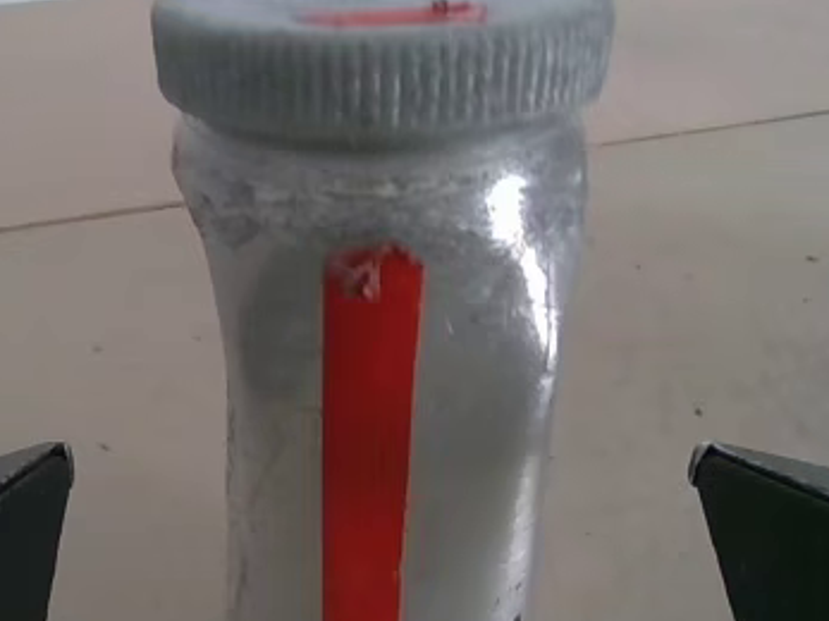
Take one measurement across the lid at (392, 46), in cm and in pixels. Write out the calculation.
Real span: about 4.4 cm
Edge pixels: (156, 46), (608, 46)
Apparent span = 608 - 156 = 452 px
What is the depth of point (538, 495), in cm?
12.4
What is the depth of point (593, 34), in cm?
9.0
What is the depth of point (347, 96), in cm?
8.4
